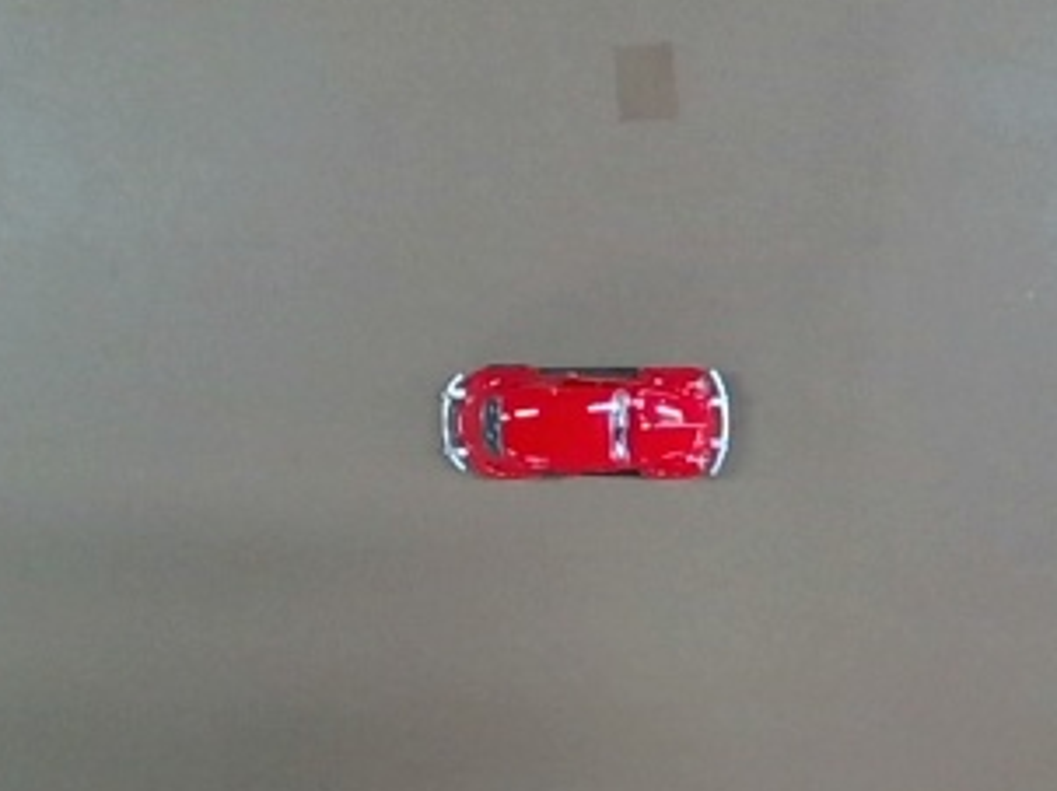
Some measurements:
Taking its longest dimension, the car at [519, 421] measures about 11.7 cm.
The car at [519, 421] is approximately 4.2 cm in width.
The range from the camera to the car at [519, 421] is 53.3 cm.
